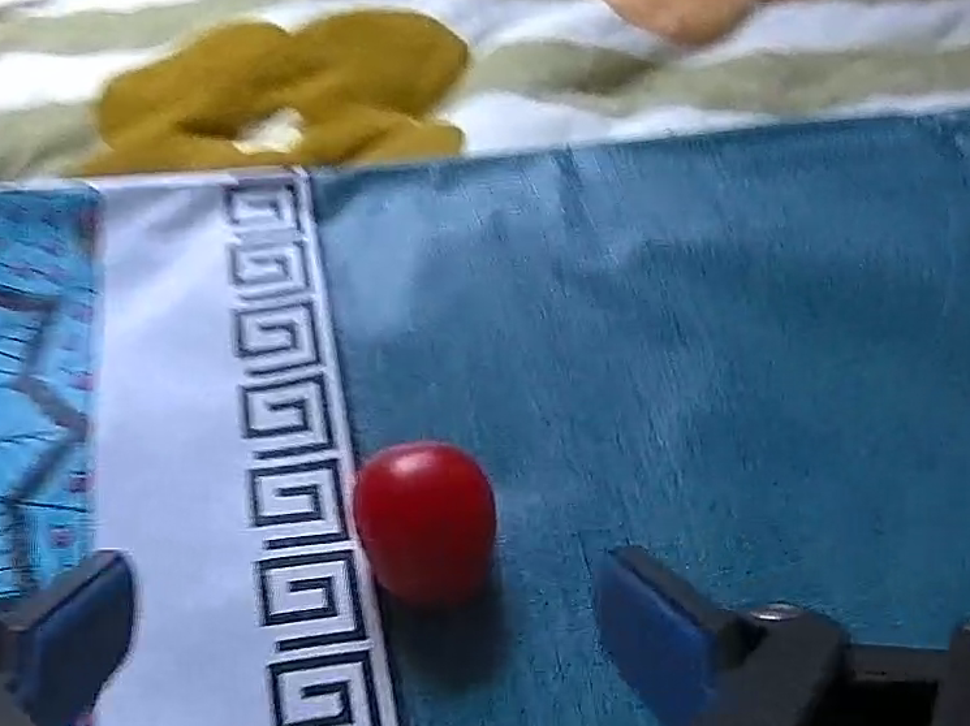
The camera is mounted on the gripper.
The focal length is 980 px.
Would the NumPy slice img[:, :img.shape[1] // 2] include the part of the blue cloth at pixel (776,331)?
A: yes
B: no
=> B
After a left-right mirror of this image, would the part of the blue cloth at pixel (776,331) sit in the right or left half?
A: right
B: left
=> B
